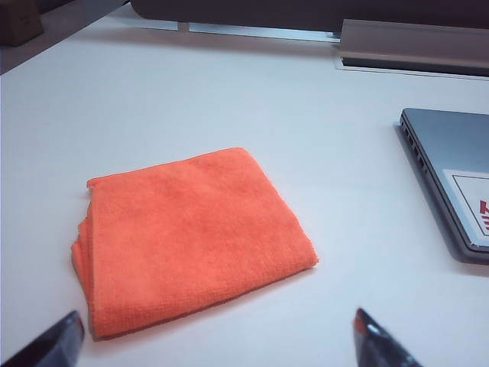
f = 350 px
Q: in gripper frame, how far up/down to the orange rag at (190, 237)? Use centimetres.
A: The up/down move of the end effector in its own frame that lines it up with the orange rag at (190, 237) is 8.0 centimetres down.
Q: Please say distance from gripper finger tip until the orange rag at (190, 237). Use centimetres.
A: From the end effector fingertips to the orange rag at (190, 237) it is 16.7 centimetres.
